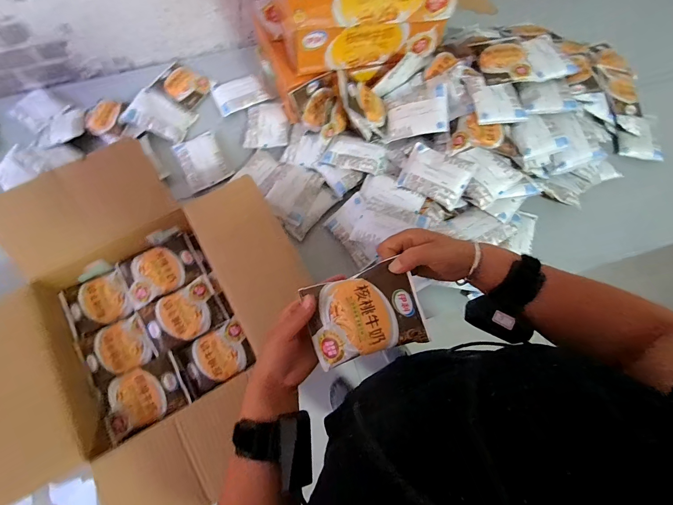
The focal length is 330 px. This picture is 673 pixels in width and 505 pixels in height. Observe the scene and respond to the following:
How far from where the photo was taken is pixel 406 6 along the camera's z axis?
1.915 feet

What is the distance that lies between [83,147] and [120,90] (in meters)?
0.209

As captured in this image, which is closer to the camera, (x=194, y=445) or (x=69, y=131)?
(x=194, y=445)

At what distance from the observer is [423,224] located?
2.133ft

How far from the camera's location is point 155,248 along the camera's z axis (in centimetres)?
63.1

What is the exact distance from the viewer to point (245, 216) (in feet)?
1.900

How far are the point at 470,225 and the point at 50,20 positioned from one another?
3.166 ft

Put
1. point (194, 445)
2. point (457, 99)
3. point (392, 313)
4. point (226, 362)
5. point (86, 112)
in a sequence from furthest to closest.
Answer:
1. point (86, 112)
2. point (457, 99)
3. point (226, 362)
4. point (194, 445)
5. point (392, 313)

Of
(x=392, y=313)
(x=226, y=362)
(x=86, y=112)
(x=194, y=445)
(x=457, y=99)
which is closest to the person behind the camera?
(x=392, y=313)

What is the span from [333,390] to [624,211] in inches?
65.26

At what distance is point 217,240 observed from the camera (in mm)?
555

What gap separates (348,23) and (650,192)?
162.8cm

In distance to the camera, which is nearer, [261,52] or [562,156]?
[562,156]

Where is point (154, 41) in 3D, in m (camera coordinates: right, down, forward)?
(-0.430, -0.497, 0.789)

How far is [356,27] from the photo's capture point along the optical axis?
2.042 feet

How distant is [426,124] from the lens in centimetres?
67.5

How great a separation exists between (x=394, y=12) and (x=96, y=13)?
634mm

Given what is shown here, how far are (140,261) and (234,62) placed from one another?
649 millimetres

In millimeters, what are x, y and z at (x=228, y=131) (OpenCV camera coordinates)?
(-254, -287, 790)

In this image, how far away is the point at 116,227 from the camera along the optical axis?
23.52 inches

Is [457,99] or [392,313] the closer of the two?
[392,313]

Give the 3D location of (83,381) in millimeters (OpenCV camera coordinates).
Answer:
(-419, 214, 555)

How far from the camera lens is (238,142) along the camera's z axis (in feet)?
2.615
